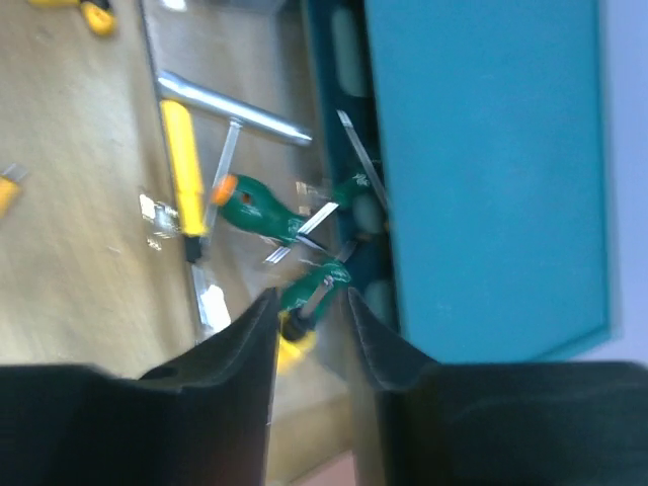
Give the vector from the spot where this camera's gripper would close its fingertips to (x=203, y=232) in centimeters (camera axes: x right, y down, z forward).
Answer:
(-7.3, -2.8, 10.6)

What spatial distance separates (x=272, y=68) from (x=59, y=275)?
254mm

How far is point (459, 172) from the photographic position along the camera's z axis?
10.57 inches

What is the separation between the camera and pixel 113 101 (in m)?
0.31

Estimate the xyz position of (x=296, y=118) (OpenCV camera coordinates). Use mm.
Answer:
(-29, -121, 381)

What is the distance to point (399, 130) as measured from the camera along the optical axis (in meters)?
0.24

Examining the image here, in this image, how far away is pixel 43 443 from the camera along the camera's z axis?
0.03 meters

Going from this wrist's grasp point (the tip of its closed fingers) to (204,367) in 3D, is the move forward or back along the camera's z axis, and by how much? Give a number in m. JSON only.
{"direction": "back", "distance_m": 0.071}

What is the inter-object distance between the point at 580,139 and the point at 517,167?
3.15 inches

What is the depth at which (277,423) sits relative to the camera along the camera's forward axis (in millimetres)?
392

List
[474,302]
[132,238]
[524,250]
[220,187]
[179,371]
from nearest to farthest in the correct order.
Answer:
[179,371], [220,187], [474,302], [524,250], [132,238]

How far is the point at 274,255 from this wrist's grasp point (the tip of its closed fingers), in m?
0.15

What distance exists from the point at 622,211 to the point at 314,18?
0.33m

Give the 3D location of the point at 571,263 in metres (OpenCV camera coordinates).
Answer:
(0.204, 0.016, 0.328)

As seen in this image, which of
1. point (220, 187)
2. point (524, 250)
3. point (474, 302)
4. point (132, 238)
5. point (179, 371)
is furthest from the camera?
point (132, 238)

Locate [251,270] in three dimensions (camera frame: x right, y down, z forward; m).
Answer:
(-0.070, 0.024, 0.372)

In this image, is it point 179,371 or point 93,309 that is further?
point 93,309

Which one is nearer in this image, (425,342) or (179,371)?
(179,371)

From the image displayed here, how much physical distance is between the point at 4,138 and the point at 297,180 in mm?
229

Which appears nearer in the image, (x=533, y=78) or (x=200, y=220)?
(x=200, y=220)

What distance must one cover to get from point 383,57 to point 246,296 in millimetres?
236

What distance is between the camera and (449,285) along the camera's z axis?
27.0cm

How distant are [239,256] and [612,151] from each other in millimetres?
361

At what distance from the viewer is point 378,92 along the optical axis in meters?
0.23

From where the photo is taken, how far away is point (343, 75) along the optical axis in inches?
12.06

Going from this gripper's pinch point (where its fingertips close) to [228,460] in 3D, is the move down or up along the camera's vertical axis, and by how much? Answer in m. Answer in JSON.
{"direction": "down", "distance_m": 0.018}

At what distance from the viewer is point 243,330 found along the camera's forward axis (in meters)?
0.10
